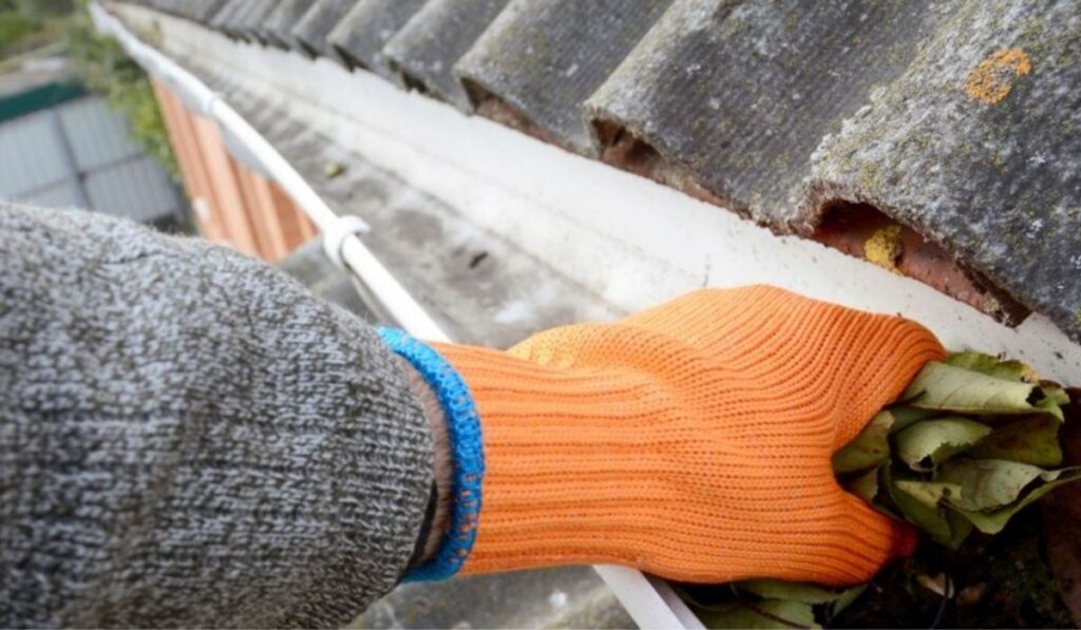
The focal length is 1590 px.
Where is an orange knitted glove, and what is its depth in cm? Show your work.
Pixel: (689, 438)
Edge pixels: (487, 463), (941, 356)
Size in the image = sqrt((941 - 487)^2 + (463 - 356)^2) = 466 px
Physical size ≈ 17.7 cm
Depth = focal length * physical size / size in the image = 1590 * 17.7 / 466 = 60.4 cm
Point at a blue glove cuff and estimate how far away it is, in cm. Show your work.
Pixel: (459, 454)
Edge pixels: (430, 346), (459, 569)
Size in the image = sqrt((459 - 430)^2 + (569 - 346)^2) = 225 px
Physical size ≈ 7.7 cm
Depth = focal length * physical size / size in the image = 1590 * 7.7 / 225 = 54.4 cm
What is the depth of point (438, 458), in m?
0.538
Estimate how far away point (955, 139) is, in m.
0.523
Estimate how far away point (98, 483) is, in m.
0.452
